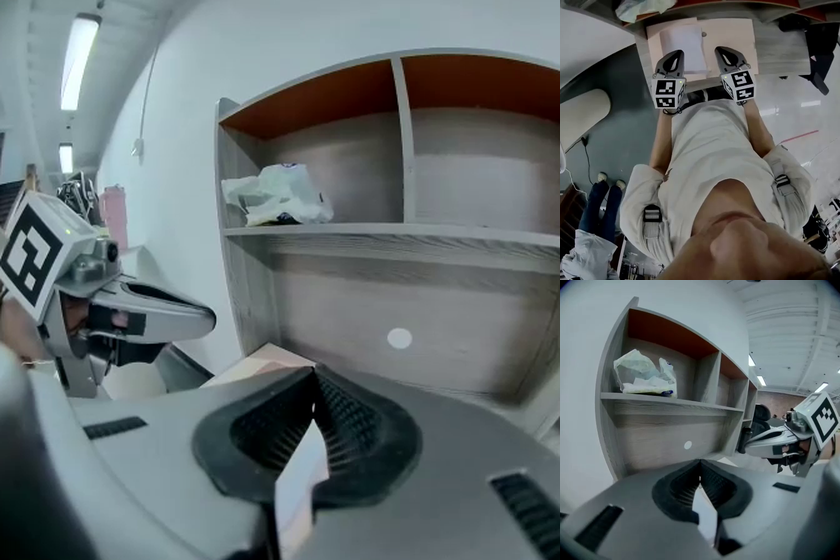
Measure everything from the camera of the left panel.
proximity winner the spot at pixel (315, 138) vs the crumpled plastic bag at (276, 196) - the crumpled plastic bag at (276, 196)
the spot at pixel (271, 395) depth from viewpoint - 7.6 cm
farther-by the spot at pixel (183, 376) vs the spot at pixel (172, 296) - 105.9 cm
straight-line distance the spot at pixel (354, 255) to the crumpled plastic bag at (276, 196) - 17.4 cm
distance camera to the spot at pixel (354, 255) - 32.8 cm
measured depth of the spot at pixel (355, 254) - 32.5 cm
